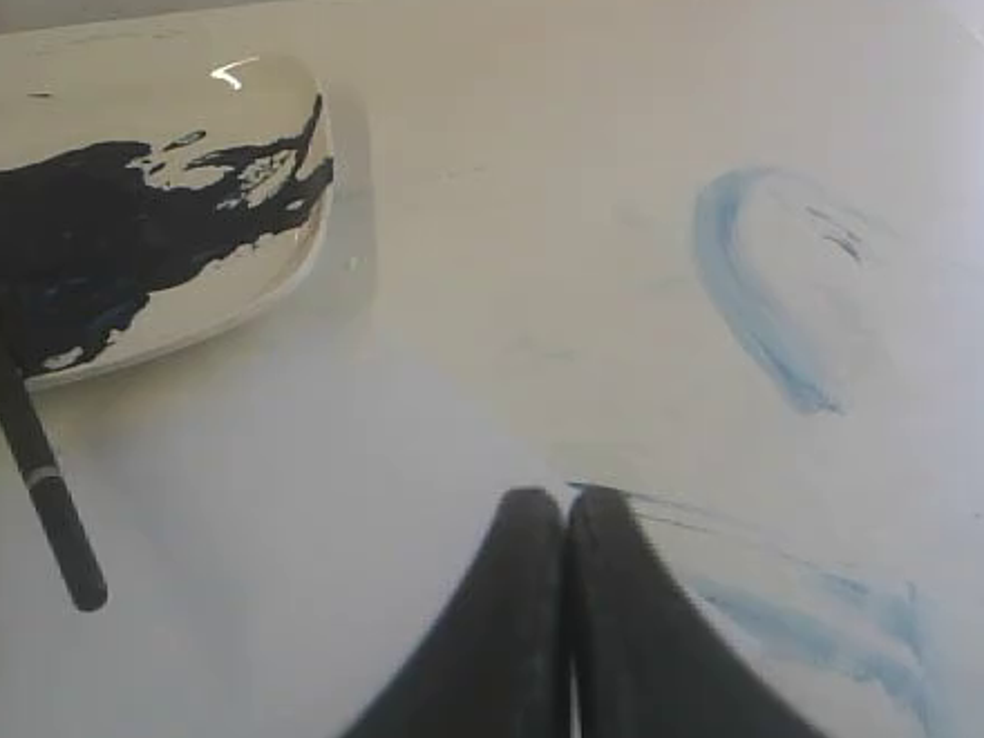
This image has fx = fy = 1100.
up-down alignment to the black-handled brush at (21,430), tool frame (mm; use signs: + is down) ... 93
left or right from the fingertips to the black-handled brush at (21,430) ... left
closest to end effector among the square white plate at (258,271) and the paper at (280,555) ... paper
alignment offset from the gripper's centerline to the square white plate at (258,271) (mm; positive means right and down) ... (-107, 72)
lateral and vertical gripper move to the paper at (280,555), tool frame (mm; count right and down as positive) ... (-75, 112)
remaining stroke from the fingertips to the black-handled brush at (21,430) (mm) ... 211
